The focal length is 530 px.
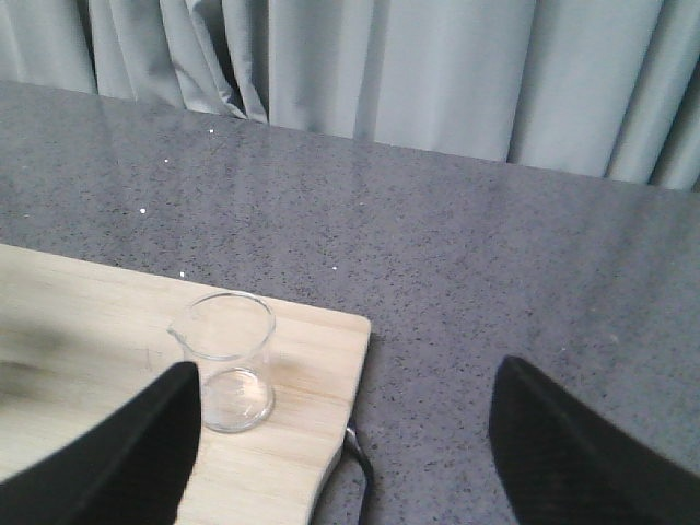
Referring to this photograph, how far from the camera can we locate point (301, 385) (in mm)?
317

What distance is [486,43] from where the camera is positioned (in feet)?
1.845

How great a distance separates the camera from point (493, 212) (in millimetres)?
537

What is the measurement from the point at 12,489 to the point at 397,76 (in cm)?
60.5

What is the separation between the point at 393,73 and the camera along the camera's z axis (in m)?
0.620

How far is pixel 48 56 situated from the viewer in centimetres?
68.2

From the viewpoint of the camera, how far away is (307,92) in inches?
25.28

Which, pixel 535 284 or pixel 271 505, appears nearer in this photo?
pixel 271 505

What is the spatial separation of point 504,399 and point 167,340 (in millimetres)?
275

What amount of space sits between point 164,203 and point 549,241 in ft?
1.183

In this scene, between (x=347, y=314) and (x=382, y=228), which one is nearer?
(x=347, y=314)

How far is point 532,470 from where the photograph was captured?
9.7 cm

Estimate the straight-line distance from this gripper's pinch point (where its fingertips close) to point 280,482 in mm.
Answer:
175

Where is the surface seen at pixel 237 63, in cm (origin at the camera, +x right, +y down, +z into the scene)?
(-13.4, -21.5, 62.0)

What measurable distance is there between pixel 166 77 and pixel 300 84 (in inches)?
6.93

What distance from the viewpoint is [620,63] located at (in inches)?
21.55

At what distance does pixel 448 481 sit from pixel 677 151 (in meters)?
0.488

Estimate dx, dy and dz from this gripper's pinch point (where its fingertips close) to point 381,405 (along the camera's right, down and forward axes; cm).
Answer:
(1.6, 6.4, 21.4)

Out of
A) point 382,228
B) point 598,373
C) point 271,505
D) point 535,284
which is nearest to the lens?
point 271,505

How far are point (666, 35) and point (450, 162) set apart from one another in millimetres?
242

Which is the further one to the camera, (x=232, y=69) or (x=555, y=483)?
(x=232, y=69)

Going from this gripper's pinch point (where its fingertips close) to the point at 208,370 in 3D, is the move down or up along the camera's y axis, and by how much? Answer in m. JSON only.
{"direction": "down", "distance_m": 0.028}

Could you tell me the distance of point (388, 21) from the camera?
0.592 metres

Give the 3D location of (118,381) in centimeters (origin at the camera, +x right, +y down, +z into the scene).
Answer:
(-13.6, 7.5, 31.1)

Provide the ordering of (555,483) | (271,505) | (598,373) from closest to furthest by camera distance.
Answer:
1. (555,483)
2. (271,505)
3. (598,373)

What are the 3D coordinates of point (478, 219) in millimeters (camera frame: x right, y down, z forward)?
(122, -31, 524)

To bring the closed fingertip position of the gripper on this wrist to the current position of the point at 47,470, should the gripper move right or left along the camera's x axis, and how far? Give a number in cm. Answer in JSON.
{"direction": "left", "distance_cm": 4.2}
